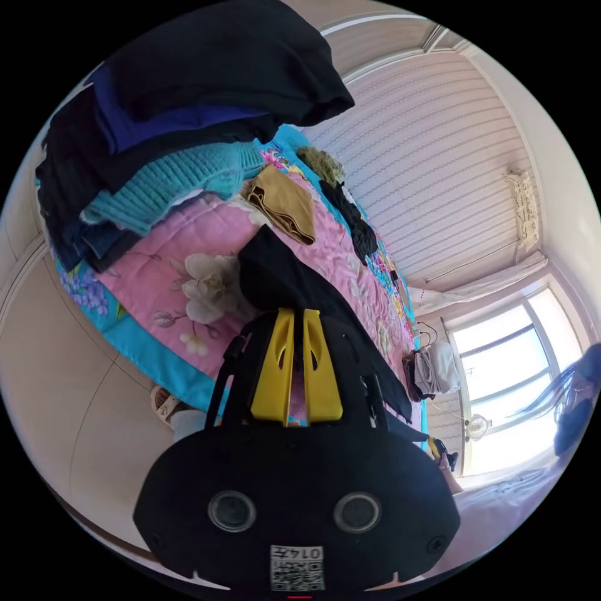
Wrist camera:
Could you work out the distance between pixel column 195, row 300 and pixel column 183, row 202 (mm)? Just the number. -> 210
Could you work out the distance between pixel column 170, row 224 and pixel column 303, row 255 (mm)? Just the number. -> 388
Could you work out the distance between pixel column 362, row 173 and pixel column 275, row 224 (mm)? Just the number. -> 1992
Check the photo: how much farther is pixel column 429, row 210 than pixel column 170, row 224 (mm)? Just the number. -> 1464
